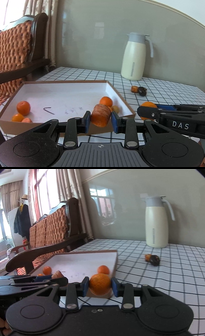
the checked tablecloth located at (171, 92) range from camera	48.1 centimeters
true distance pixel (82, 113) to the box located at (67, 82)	14.3 centimeters
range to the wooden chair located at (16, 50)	49.7 centimeters
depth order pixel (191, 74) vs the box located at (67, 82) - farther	pixel (191, 74)
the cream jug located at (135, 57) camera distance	53.1 centimeters
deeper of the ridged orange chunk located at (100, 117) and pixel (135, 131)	the ridged orange chunk located at (100, 117)
